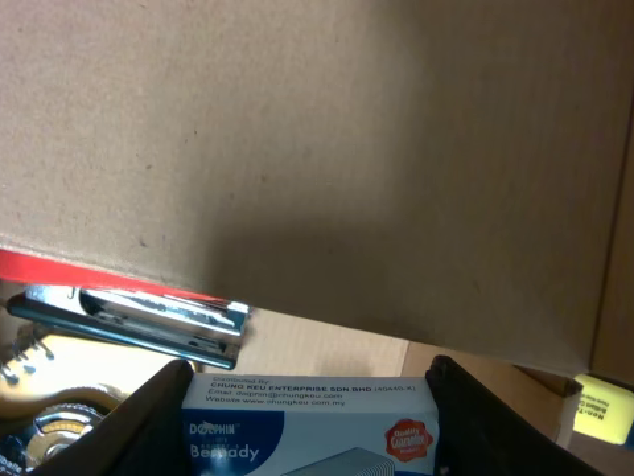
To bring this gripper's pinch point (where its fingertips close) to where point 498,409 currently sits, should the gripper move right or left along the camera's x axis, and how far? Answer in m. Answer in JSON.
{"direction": "right", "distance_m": 0.032}

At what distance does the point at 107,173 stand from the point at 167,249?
20 millimetres

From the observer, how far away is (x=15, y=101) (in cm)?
8.7

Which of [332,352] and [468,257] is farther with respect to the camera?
[332,352]

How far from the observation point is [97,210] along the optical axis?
8.9cm

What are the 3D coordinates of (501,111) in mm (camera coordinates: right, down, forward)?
(42, -29, 99)

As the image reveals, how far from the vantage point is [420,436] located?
3.19 inches

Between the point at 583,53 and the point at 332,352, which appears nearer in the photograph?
the point at 583,53

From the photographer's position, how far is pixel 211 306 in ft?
0.574

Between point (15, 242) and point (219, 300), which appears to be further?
point (219, 300)

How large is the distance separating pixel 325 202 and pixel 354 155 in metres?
0.012

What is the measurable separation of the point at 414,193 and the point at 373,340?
114mm

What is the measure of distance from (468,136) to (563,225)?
3.0 centimetres

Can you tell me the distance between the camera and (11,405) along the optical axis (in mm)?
169

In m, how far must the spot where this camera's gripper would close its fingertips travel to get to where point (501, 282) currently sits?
0.051

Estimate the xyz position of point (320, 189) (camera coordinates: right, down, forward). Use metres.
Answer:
(0.001, -0.011, 0.094)

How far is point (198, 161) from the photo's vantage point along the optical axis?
9.1 centimetres

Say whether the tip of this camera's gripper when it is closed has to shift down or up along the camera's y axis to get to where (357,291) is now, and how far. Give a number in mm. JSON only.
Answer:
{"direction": "up", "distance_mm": 23}

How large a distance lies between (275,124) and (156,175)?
0.028 metres

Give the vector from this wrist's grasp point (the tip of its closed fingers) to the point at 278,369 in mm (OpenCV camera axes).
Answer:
(-14, 24, 96)

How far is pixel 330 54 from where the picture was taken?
0.308ft

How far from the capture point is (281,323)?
7.50 inches

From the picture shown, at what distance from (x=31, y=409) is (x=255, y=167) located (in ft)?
0.508

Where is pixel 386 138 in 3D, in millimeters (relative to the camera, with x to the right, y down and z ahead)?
(15, -22, 95)

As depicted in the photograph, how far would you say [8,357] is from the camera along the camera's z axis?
0.170 m
